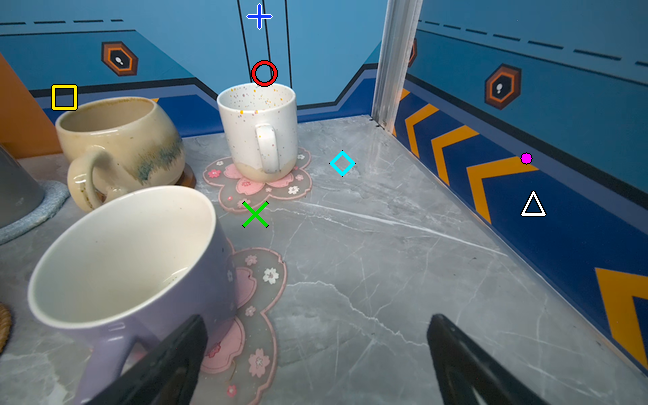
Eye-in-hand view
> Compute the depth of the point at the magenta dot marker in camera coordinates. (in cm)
26.2
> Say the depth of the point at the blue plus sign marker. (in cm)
36.1
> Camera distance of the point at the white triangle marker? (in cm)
26.4
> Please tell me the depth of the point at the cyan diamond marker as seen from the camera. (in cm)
34.2
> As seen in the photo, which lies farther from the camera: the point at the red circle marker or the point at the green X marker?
point at the red circle marker
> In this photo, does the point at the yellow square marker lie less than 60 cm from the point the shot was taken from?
yes
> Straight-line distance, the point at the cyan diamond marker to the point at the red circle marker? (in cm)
22.1
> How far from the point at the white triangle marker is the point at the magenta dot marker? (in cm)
5.0
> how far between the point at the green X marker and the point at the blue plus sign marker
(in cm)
30.3
